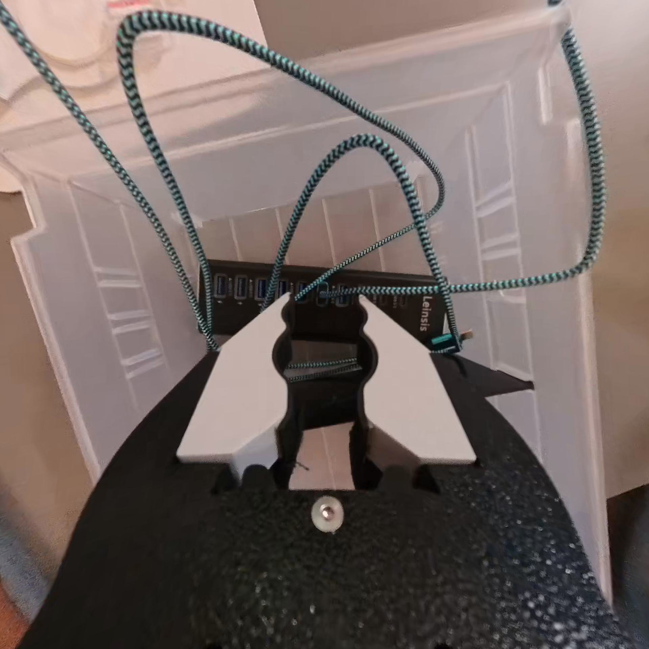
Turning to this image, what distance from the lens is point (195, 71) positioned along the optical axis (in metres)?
0.183

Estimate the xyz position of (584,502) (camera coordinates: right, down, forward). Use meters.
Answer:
(0.116, 0.080, 0.122)

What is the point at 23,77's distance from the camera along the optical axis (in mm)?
179

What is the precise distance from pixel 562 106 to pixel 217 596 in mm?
301

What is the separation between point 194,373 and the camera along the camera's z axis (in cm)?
8.5

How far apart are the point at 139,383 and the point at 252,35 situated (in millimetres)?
231

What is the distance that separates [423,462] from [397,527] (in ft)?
0.058

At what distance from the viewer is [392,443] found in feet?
0.218

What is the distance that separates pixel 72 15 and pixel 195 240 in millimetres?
192

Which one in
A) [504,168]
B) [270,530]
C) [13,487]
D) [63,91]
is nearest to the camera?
[270,530]

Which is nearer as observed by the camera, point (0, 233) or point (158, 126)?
point (158, 126)

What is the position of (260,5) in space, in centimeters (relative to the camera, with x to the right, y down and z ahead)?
(-4.3, -21.2, 18.1)

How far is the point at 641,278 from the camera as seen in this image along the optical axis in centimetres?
20.4

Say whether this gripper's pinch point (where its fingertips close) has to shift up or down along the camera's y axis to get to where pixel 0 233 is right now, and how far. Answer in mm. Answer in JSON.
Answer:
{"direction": "up", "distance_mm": 52}

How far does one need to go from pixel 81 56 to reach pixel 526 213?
279mm

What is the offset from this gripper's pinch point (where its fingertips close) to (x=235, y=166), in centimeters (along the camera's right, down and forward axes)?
(-4.6, -6.6, -1.1)

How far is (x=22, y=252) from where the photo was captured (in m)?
0.104

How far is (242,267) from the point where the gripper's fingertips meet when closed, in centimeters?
6.7

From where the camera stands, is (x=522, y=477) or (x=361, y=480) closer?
(x=522, y=477)

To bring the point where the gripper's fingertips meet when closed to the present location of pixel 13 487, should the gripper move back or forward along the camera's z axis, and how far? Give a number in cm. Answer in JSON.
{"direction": "forward", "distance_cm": 7.7}

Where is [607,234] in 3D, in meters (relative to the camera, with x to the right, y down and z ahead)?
(0.207, -0.066, 0.200)

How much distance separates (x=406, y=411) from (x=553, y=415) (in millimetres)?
103

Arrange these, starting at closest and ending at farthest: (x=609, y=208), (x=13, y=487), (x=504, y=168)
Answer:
(x=504, y=168) → (x=609, y=208) → (x=13, y=487)

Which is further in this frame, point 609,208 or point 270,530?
point 609,208

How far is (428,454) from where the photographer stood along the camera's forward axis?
0.063m

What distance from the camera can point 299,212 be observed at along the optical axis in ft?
0.428

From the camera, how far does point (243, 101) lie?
0.102 m
